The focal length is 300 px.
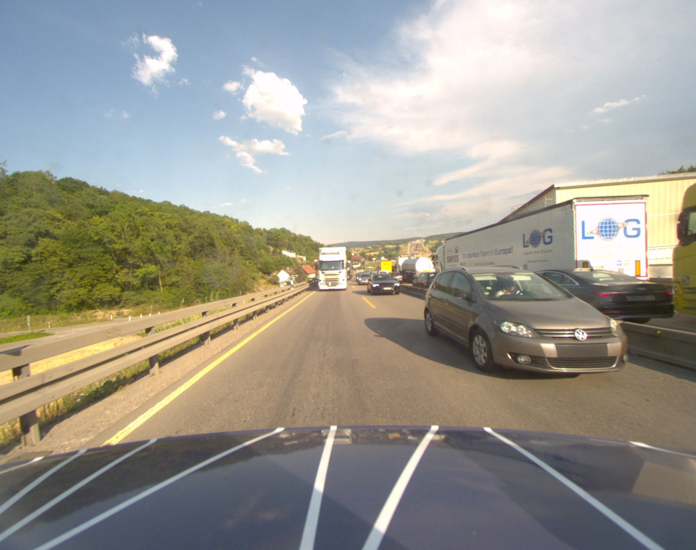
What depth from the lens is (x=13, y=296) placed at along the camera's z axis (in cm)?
5500

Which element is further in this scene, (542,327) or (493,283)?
(493,283)

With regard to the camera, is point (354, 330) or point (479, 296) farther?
point (354, 330)

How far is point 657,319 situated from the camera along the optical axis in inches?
254

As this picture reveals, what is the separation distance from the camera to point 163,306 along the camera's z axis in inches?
2745

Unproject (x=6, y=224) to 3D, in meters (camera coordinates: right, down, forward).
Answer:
(-65.35, -9.61, 54.34)

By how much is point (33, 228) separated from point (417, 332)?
79482 millimetres

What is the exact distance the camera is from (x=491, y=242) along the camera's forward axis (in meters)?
17.3

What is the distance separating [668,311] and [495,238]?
35.2ft

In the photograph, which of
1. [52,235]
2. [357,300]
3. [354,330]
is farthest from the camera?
[52,235]

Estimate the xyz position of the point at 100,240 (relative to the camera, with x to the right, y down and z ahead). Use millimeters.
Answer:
(-54946, -7540, 63863)

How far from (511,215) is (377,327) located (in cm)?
3182

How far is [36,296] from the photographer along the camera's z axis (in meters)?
54.6

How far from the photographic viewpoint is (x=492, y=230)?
1706 cm

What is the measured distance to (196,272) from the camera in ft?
251

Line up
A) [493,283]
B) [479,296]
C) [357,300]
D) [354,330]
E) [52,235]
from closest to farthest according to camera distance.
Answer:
1. [493,283]
2. [479,296]
3. [354,330]
4. [357,300]
5. [52,235]

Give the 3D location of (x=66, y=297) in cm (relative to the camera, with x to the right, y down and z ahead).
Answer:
(-5461, 435, 5566)

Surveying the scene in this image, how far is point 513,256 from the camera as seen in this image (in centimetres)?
1508

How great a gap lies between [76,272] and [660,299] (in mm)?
82598

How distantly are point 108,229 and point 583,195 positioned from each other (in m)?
77.9

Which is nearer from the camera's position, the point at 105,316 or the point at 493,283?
the point at 493,283

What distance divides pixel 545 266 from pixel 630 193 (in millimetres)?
24113

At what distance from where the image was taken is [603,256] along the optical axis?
1125cm
